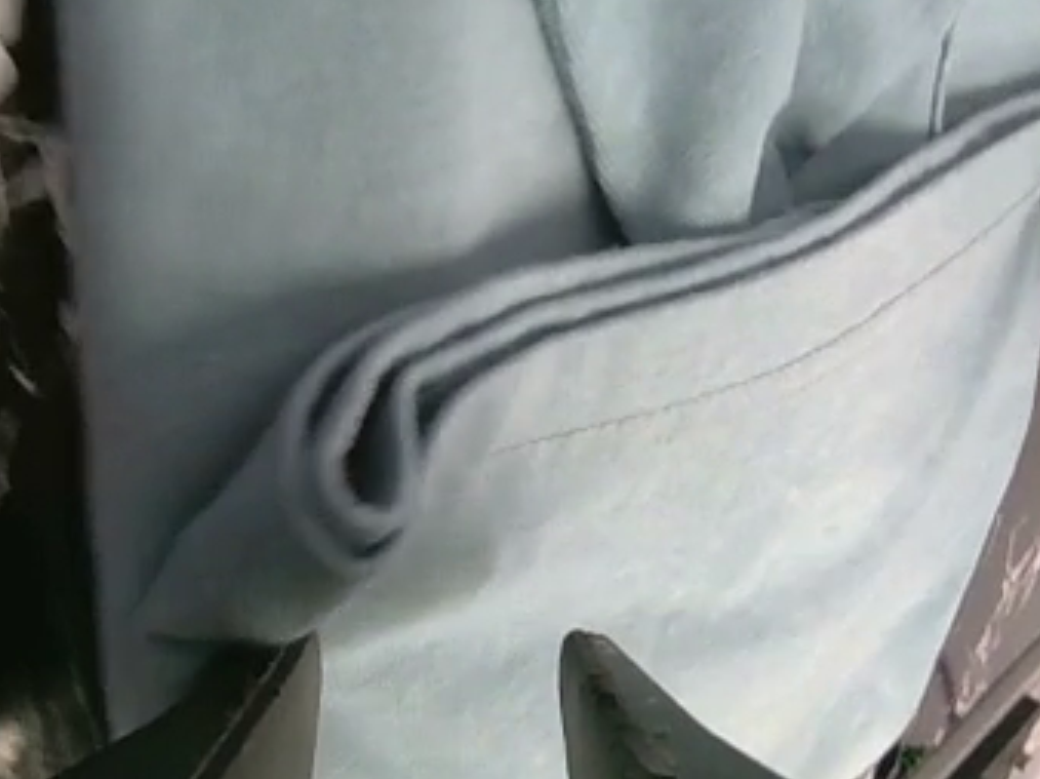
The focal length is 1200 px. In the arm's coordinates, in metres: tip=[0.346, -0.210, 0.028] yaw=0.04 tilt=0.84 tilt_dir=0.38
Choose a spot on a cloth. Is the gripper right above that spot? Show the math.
Cloth: at (573, 127)
Spot straight below the gripper: (396, 634)
Gap right in the image ≈ 0.034 m
Gap up in the image ≈ 0.056 m
Image right, in the arm's axes = (cos(yaw), sin(yaw)) = (cos(0.04), sin(0.04)) = (0.999, 0.040)
Image up, in the arm's axes = (-sin(yaw), cos(yaw)) = (-0.040, 0.999)
Move = gap right × image right + gap up × image up = 0.034 × (0.999, 0.040) + 0.056 × (-0.040, 0.999) = (0.032, 0.057) m
New position = tip + move = (0.346, -0.210) + (0.032, 0.057) = (0.378, -0.153) m
Distance to move = √(0.032² + 0.057²) = 0.065 m
Lined up (within 0.02 m)? 0.065 ≥ 0.02, so no
